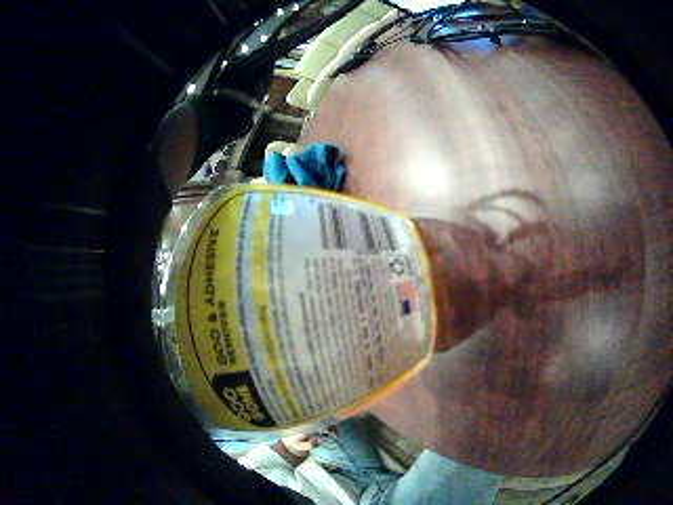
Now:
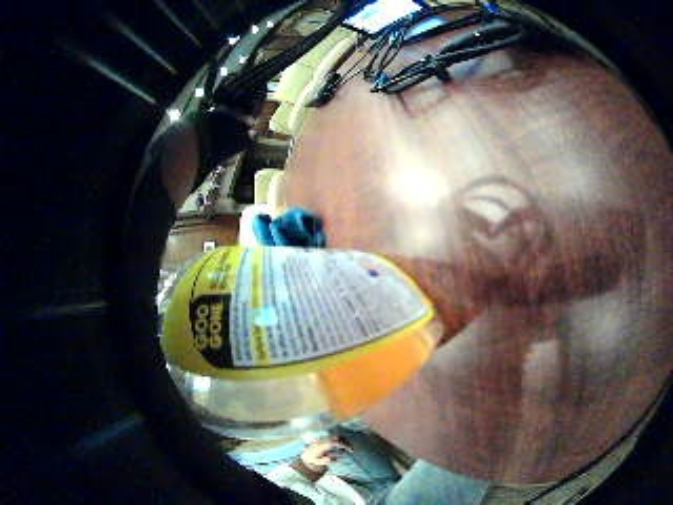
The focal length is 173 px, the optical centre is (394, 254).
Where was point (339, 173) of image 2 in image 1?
[377, 112]
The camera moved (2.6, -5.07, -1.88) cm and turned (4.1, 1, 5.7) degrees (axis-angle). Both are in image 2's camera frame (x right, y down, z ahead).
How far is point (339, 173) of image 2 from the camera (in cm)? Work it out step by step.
Same point in image 1: (377, 112)
Lens distortion: too large to triangulate
Estimated depth ≈ 17.3 cm
